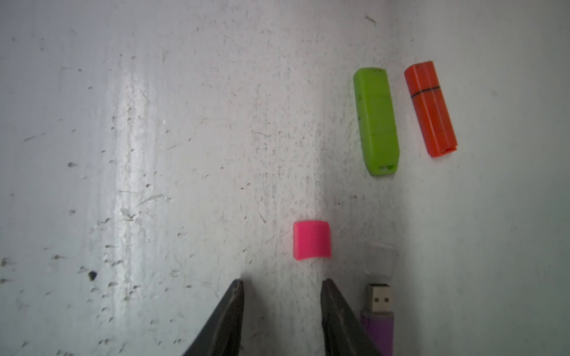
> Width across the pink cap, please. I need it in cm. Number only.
1.9
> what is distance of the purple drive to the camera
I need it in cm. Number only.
10.5
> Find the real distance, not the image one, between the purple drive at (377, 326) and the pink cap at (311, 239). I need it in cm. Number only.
5.6
